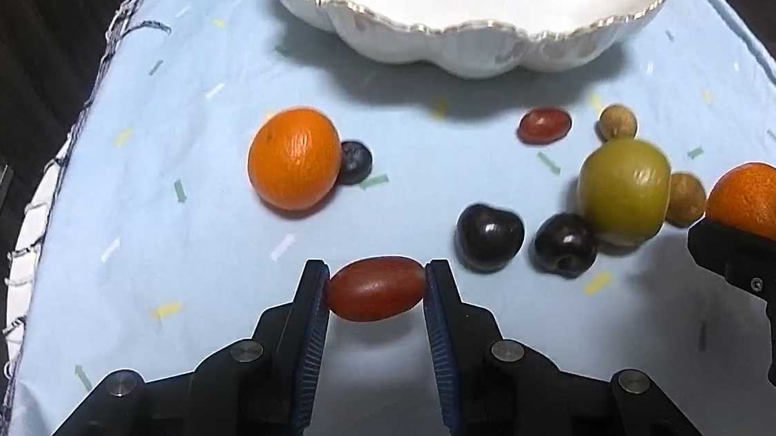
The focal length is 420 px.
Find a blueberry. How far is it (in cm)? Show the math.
Position in the image: (355, 163)
Endpoints: (353, 185), (358, 141)
Size in pixels = √((358 - 353)² + (185 - 141)²) = 44 px
Physical size ≈ 2.1 cm
Distance = focal length · physical size / size in pixels = 420 · 2.1 / 44 = 20.0 cm
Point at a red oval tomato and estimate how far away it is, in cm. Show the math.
Position in the image: (376, 289)
Endpoints: (371, 257), (380, 320)
Size in pixels = √((380 - 371)² + (320 - 257)²) = 64 px
Physical size ≈ 1.8 cm
Distance = focal length · physical size / size in pixels = 420 · 1.8 / 64 = 11.8 cm
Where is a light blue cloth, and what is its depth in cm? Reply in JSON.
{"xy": [216, 82], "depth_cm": 25.1}
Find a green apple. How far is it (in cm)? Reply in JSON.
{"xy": [624, 191], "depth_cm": 14.9}
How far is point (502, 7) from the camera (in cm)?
27.4
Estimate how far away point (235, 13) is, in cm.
29.6
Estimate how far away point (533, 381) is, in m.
0.065
